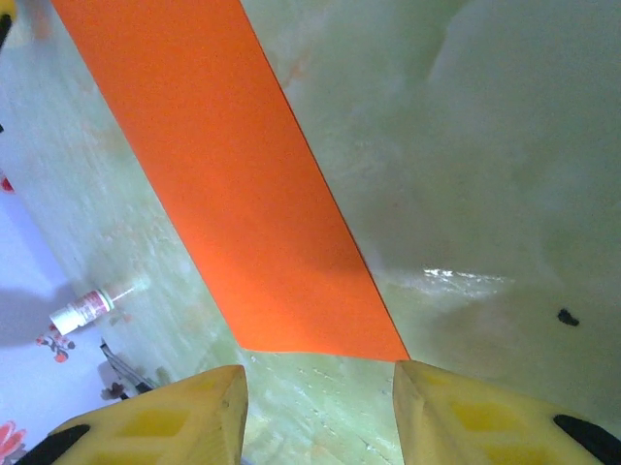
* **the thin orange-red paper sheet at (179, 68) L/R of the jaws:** left
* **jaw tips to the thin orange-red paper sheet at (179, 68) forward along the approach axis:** 6 cm
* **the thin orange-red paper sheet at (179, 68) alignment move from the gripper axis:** 4 cm left, then 7 cm up
